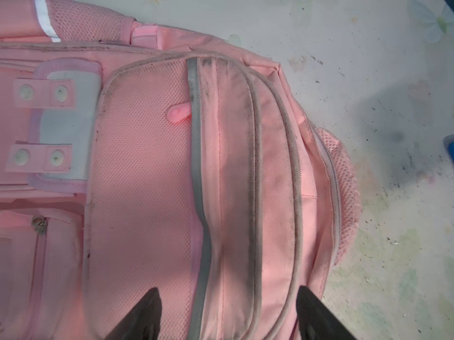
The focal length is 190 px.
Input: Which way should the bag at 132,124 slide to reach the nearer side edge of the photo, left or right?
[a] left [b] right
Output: a
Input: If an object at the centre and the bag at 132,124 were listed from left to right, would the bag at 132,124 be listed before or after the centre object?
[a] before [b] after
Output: a
